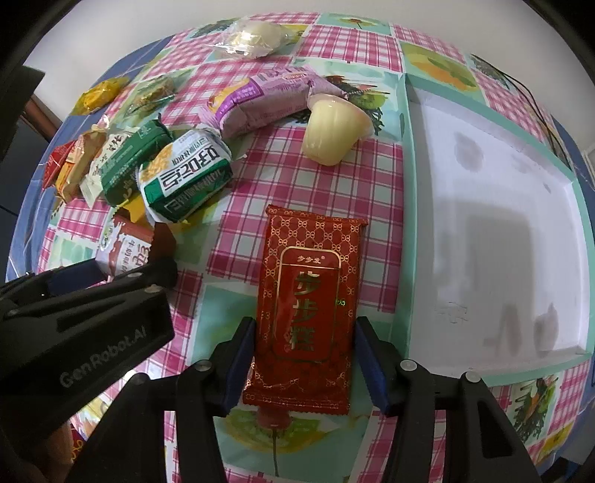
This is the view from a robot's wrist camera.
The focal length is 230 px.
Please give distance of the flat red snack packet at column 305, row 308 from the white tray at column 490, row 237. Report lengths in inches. About 5.8in, straight-line.
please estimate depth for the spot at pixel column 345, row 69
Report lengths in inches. Maybe 6.8in.
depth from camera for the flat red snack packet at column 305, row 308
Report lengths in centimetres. About 11.5cm from the camera.
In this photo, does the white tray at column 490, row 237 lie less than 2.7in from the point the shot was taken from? no
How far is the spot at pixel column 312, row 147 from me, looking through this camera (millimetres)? It's 130mm away.
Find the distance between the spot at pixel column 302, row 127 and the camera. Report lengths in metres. Maybe 0.156m.
